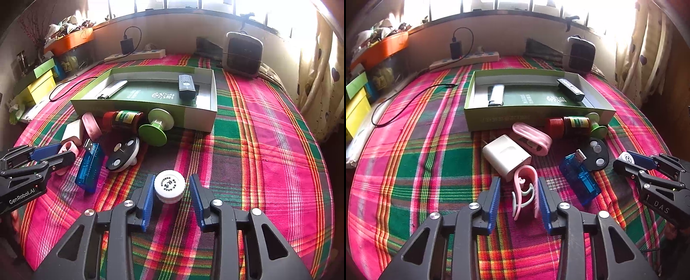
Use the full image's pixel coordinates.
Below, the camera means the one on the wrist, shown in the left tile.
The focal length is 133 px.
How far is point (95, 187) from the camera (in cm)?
12.0
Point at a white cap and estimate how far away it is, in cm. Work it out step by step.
Pixel: (170, 186)
Edge pixels: (170, 169), (170, 204)
Size in pixels = 204 - 169 = 35 px
Actual size ~ 3.0 cm
Distance = focal length * actual size / size in pixels = 133 * 3.0 / 35 = 11.4 cm
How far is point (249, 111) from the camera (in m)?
0.200
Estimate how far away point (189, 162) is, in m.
0.142
